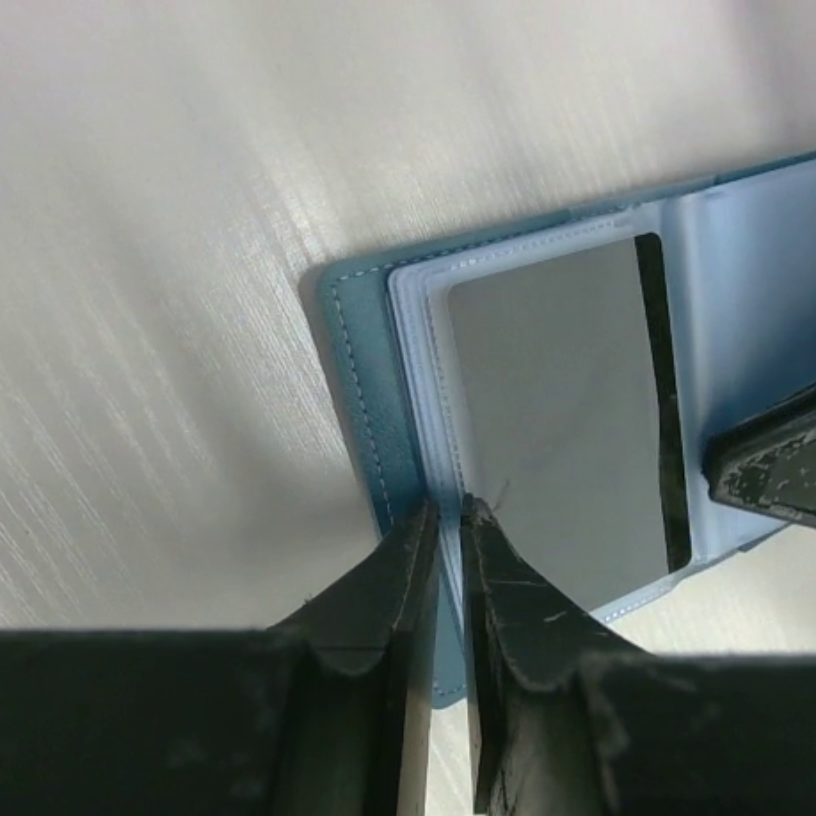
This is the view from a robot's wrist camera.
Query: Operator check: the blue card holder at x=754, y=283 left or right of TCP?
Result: right
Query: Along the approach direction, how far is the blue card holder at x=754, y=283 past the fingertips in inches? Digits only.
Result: 2.2
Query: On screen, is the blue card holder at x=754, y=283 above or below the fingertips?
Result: above
